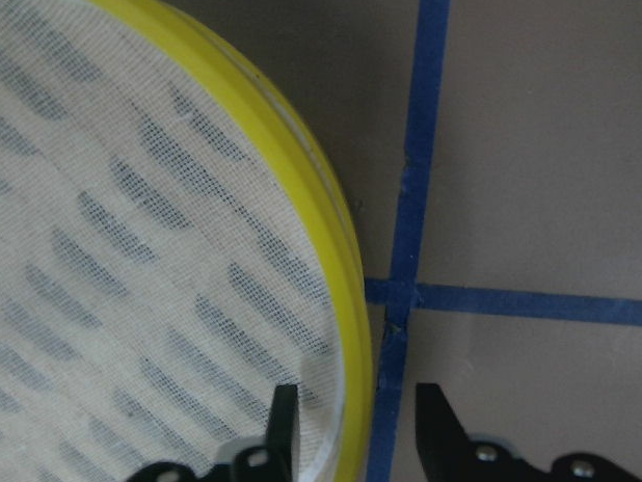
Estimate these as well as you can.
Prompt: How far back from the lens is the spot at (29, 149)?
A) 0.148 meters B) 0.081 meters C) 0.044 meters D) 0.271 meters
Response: A

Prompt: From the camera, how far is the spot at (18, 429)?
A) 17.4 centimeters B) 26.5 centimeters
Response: A

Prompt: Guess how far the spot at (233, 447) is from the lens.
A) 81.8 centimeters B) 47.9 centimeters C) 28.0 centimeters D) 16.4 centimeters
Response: D

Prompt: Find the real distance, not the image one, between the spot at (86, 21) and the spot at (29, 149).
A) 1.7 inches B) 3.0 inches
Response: A

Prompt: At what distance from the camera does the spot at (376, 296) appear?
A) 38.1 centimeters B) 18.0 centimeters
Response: B

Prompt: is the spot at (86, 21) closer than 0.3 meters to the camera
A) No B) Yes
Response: B

